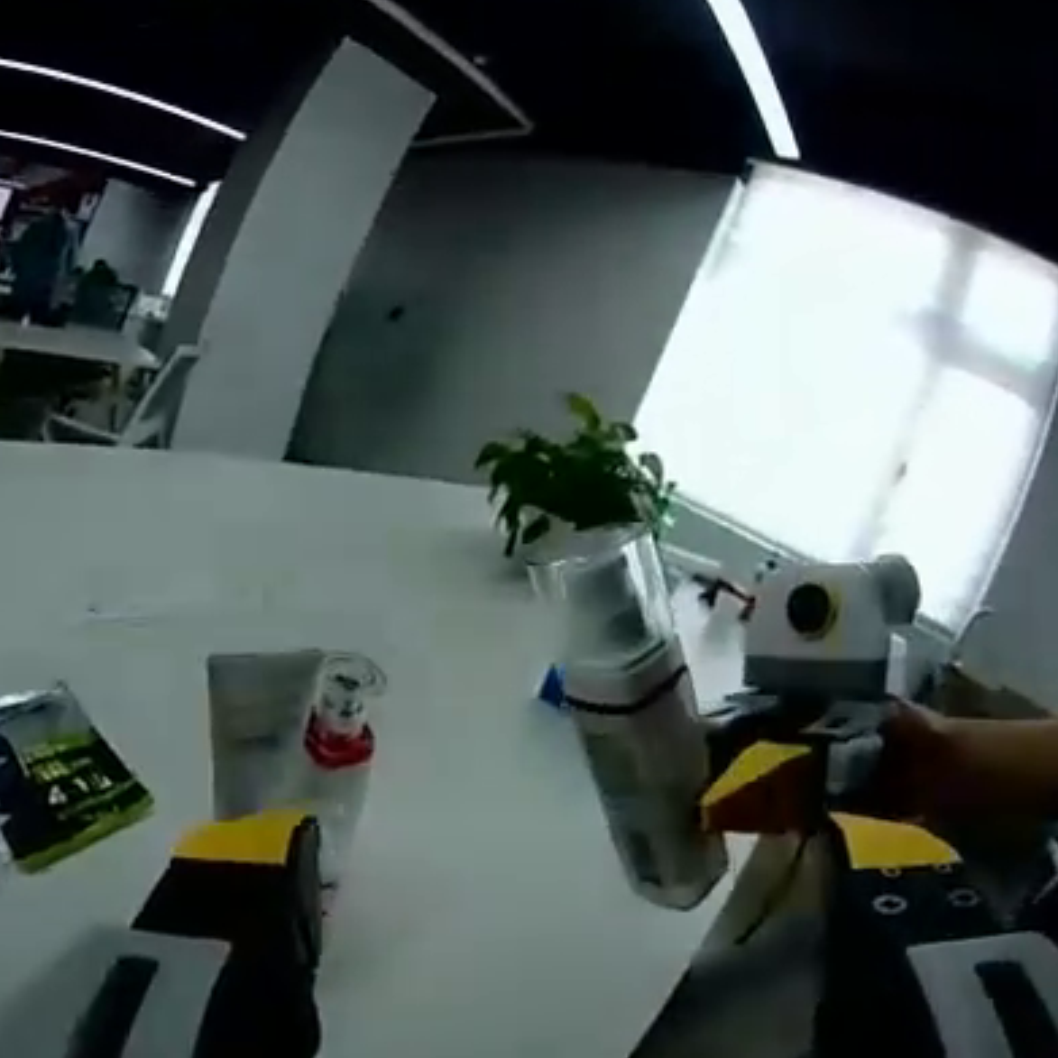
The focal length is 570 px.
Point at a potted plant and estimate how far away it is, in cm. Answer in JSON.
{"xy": [575, 480], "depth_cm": 107.1}
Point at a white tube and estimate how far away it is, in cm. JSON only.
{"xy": [258, 731], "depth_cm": 22.3}
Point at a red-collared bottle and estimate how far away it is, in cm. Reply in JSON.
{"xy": [339, 737], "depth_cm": 27.1}
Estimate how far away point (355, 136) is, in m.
2.201
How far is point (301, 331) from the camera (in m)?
2.638
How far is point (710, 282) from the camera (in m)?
2.502
